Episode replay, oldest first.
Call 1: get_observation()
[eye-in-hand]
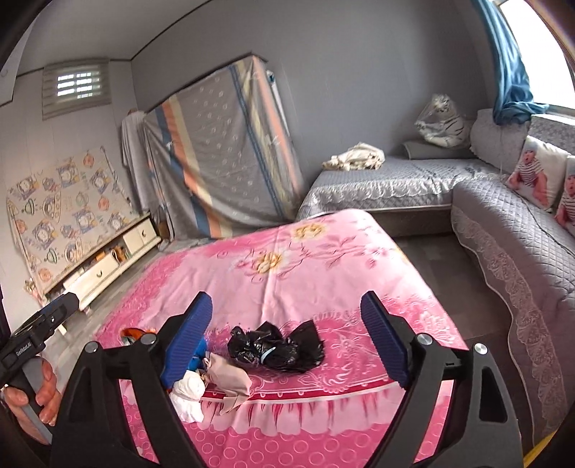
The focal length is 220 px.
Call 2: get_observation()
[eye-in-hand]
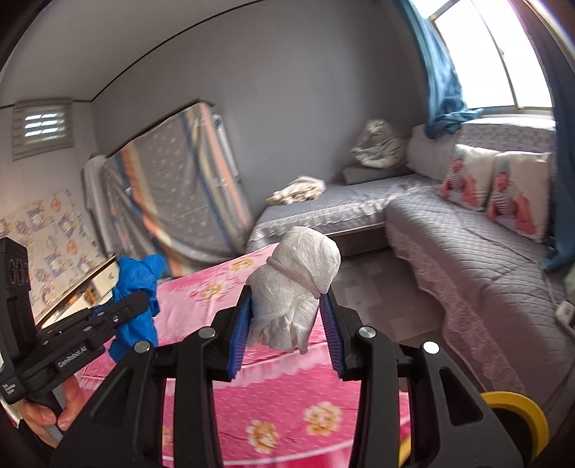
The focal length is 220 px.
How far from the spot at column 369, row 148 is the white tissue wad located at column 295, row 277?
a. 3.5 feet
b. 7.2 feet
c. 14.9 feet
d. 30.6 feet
b.
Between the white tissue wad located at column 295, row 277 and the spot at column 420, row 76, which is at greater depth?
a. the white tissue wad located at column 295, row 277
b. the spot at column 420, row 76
b.
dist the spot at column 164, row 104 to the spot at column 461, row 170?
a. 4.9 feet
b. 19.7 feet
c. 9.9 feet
c.
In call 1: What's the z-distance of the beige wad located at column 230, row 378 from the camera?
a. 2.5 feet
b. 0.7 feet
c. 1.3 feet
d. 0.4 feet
b.
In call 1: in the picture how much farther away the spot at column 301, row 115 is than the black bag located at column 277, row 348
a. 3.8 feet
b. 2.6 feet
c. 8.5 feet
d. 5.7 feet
d.
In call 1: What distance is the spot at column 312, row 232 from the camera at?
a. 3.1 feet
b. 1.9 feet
b.
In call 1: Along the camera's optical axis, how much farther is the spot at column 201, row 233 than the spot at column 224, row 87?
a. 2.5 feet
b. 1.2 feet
a.
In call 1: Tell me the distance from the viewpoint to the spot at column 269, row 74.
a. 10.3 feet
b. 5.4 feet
b.
